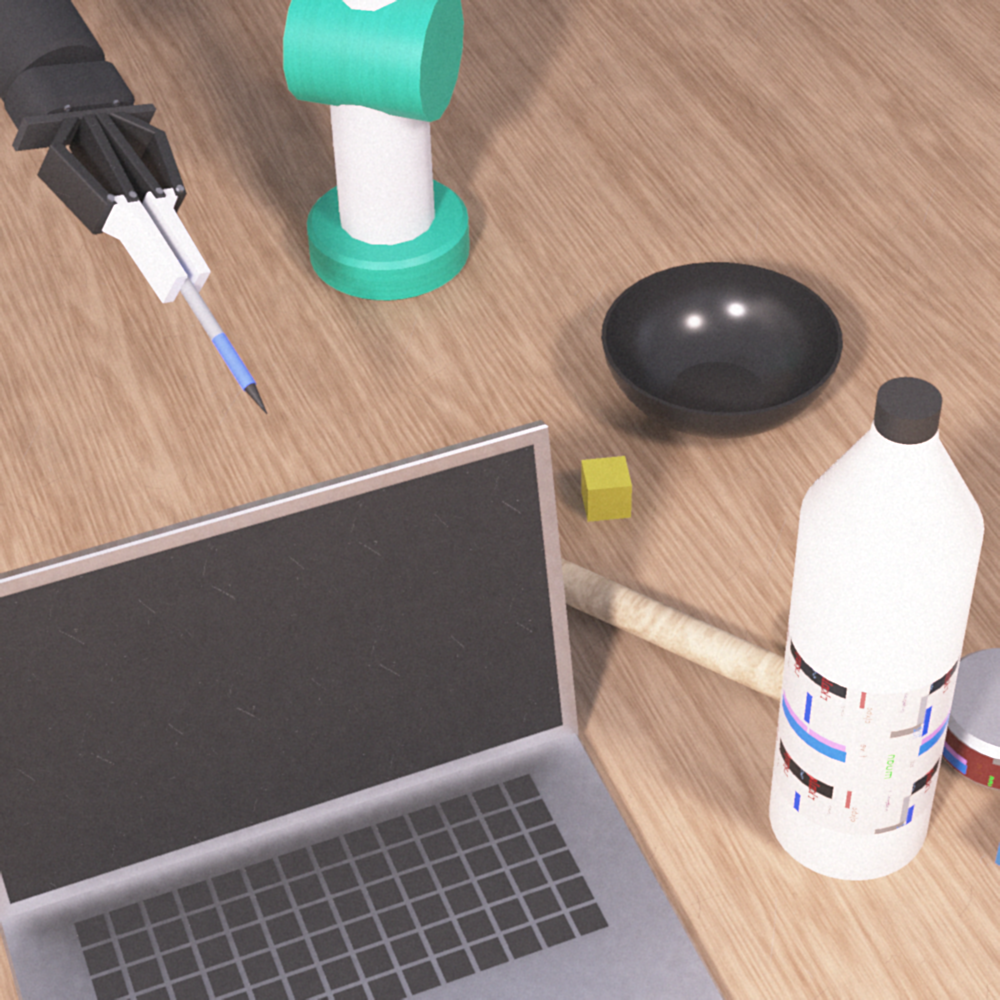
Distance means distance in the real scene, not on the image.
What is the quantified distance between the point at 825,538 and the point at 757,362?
0.470 m

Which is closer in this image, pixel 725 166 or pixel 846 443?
pixel 846 443

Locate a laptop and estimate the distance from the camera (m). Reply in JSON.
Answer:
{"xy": [321, 757], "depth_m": 1.171}

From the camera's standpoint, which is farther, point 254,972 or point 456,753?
point 456,753

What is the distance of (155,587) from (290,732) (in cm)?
12.7

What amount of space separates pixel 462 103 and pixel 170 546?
0.747 metres

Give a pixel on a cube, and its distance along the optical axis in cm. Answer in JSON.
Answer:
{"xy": [606, 488], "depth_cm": 135.3}

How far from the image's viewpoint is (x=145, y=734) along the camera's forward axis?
1.121 m

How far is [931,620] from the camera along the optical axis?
1.027 meters

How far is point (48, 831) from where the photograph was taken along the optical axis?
112.8cm

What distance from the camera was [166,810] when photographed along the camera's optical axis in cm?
115.0

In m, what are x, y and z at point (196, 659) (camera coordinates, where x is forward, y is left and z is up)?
(1.109, 0.158, -0.083)

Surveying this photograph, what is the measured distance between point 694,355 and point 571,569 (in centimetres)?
24.3

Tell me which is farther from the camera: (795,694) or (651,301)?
(651,301)

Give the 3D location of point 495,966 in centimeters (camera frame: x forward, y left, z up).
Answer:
(111.7, 0.2, -24.4)

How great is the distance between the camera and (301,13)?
142.2 cm

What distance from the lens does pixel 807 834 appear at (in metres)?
1.155

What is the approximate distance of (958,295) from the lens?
5.019 feet

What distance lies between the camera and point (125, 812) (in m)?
1.140
